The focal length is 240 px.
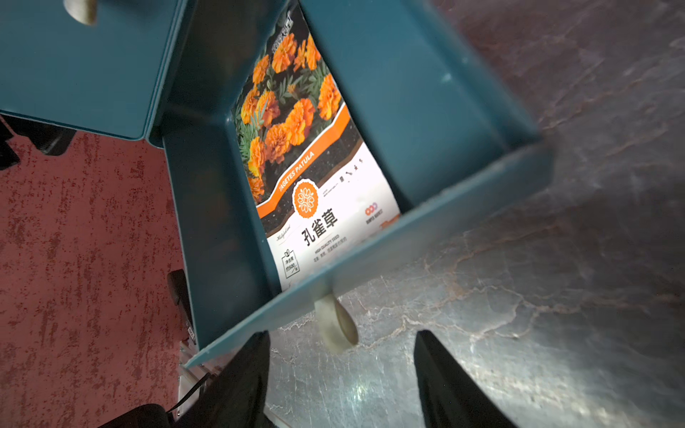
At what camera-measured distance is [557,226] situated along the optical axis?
0.429ft

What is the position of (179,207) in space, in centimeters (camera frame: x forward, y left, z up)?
(17.5, 11.6, 0.2)

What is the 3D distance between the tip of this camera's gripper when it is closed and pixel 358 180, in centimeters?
7.8

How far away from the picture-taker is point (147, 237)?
0.581 metres

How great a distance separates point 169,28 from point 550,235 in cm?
23.8

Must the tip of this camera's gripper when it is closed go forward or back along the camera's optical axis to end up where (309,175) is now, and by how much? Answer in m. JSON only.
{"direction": "forward", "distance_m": 0.063}

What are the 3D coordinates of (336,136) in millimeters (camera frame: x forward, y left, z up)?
(144, 1, 41)

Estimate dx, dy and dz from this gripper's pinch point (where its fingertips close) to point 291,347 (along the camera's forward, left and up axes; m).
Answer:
(0.192, 0.057, -0.103)

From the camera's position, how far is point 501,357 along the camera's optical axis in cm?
14.4

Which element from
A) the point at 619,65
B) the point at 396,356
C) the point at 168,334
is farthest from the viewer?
the point at 168,334

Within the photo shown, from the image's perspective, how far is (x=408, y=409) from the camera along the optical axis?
18.1 centimetres

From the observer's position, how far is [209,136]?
0.739 feet

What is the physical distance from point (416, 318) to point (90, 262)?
26.32 inches

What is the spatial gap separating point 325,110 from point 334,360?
0.215 m

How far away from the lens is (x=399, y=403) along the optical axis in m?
0.187

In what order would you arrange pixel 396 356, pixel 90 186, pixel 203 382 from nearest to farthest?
pixel 396 356, pixel 203 382, pixel 90 186

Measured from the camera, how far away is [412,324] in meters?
0.184

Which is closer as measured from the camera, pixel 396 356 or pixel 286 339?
pixel 396 356

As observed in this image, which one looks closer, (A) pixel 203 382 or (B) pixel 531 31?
(B) pixel 531 31

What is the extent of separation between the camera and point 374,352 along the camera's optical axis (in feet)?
0.674

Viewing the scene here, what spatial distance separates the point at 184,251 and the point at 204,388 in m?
0.412

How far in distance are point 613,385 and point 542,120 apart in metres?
0.129

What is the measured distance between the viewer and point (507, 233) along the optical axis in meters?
0.146

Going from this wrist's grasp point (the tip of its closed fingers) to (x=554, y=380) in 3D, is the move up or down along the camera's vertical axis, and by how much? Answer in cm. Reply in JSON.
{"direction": "down", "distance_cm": 3.4}

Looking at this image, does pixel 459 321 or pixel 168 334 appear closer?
pixel 459 321

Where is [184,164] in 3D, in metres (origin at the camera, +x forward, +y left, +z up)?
(0.195, 0.125, 0.034)
